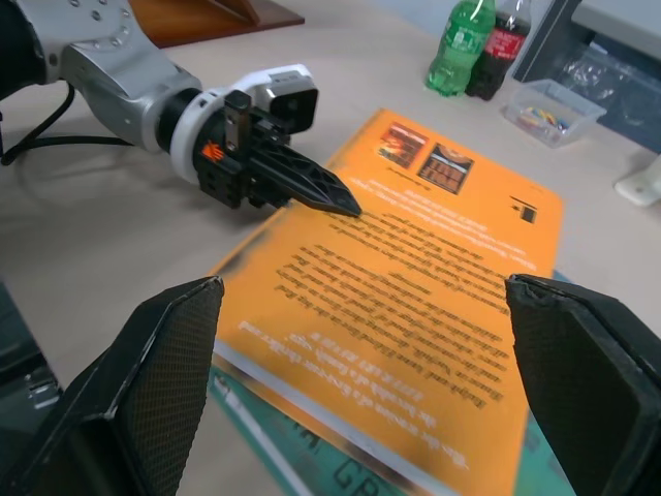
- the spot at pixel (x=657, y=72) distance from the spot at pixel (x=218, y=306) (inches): 43.0
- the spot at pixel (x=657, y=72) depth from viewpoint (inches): 32.8
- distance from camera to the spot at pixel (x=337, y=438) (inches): 6.6
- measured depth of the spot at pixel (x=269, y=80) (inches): 11.0
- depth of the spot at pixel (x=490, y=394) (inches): 7.4
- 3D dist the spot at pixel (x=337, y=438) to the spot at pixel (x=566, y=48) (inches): 39.5
